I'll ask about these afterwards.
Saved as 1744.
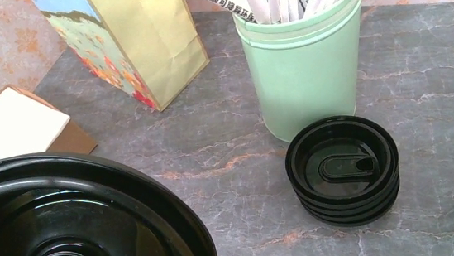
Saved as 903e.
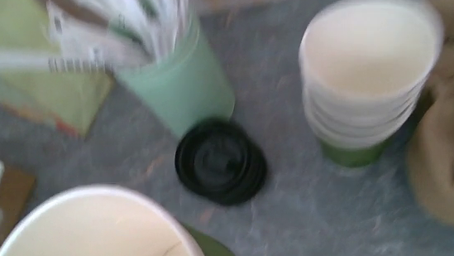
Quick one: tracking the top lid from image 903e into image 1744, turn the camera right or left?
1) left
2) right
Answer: 2
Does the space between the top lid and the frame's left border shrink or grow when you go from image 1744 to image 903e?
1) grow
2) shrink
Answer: 2
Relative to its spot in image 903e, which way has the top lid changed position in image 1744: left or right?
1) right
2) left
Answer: 1
